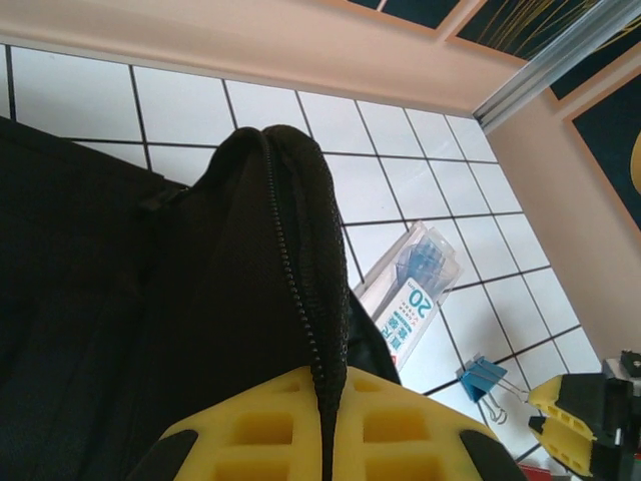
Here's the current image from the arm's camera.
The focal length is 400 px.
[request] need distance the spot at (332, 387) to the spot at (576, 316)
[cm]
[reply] The distance is about 68.6 cm.
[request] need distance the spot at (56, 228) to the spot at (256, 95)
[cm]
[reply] The distance is about 27.0 cm.
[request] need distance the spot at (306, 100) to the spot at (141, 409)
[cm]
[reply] The distance is about 40.2 cm.
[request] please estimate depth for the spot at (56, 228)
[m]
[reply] That's 0.313 m.
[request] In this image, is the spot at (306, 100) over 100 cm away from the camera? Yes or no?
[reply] no
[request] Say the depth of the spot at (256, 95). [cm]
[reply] I'd estimate 47.8 cm.
